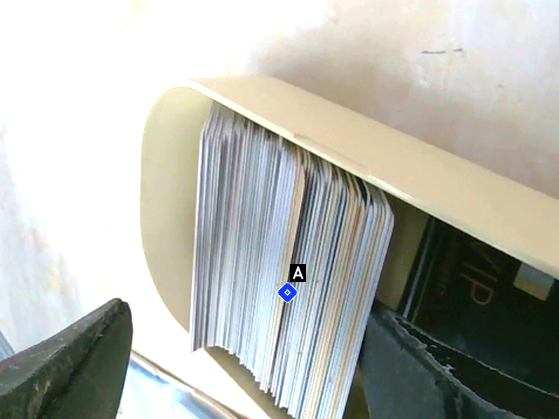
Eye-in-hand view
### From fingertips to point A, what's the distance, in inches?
0.6 in

